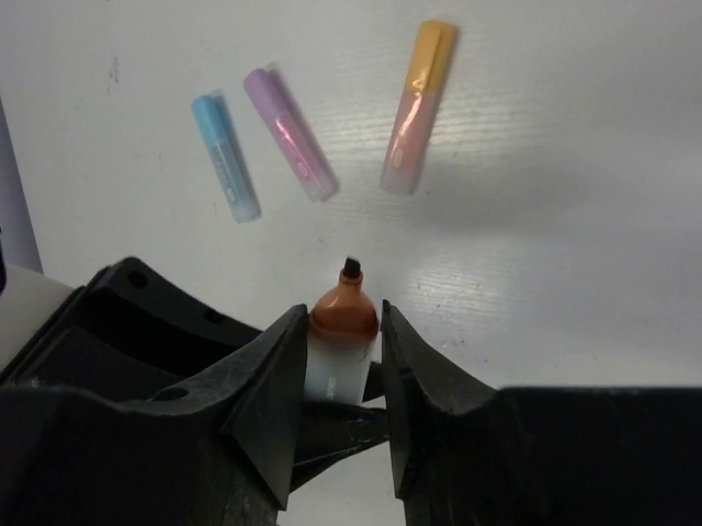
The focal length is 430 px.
Depth estimate for the white table at (570, 241), please. [cm] Answer: approximately 28.5 cm
quick check: point (100, 260) or point (452, 134) closer to cam? Answer: point (452, 134)
How much further from the camera does point (376, 153) appear to be than point (229, 395)? [cm] Answer: approximately 26.1 cm
What distance separates point (509, 317) from the camera? [cm] Answer: approximately 31.8 cm
From the camera, how far is point (389, 138)? [cm] Answer: approximately 32.0 cm
Distance of point (473, 98) from the lens? [cm] Answer: approximately 29.0 cm
Tell me how far it is between the white table at (570, 241) and point (509, 317). [cm] Answer: approximately 7.0 cm
